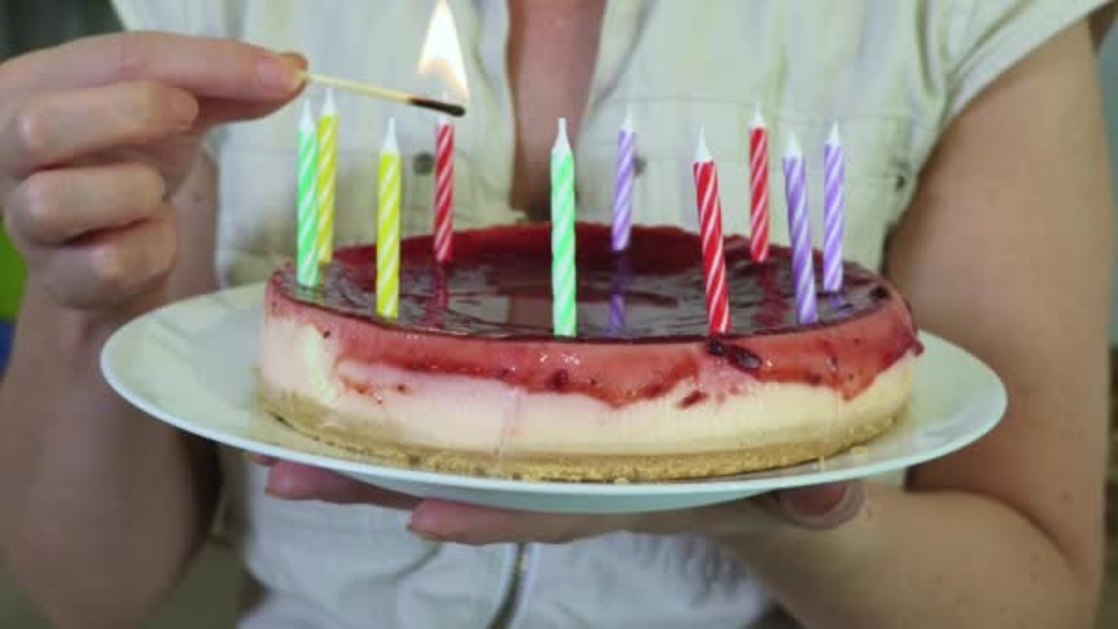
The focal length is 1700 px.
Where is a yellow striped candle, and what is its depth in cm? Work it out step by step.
Location: (388, 225)
Edge pixels: (387, 317), (390, 118)
Size in pixels = sqrt((390 - 387)^2 + (317 - 118)^2) = 199 px
Physical size ≈ 5.7 cm
Depth = focal length * physical size / size in pixels = 1700 * 5.7 / 199 = 48.7 cm
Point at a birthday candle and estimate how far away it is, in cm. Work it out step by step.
Location: (563, 238)
Edge pixels: (561, 118), (563, 335)
Size in pixels = sqrt((563 - 561)^2 + (335 - 118)^2) = 217 px
Physical size ≈ 5.8 cm
Depth = focal length * physical size / size in pixels = 1700 * 5.8 / 217 = 45.4 cm
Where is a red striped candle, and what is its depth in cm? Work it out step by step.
Location: (712, 240)
Edge pixels: (701, 129), (719, 333)
Size in pixels = sqrt((719 - 701)^2 + (333 - 129)^2) = 205 px
Physical size ≈ 5.6 cm
Depth = focal length * physical size / size in pixels = 1700 * 5.6 / 205 = 46.4 cm
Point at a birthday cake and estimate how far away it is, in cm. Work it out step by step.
Location: (585, 379)
Edge pixels: (260, 357), (911, 368)
Size in pixels = sqrt((911 - 260)^2 + (368 - 357)^2) = 651 px
Physical size ≈ 17.5 cm
Depth = focal length * physical size / size in pixels = 1700 * 17.5 / 651 = 45.7 cm
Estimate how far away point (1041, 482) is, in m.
0.62
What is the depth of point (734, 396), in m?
0.45
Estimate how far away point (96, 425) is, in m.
0.61
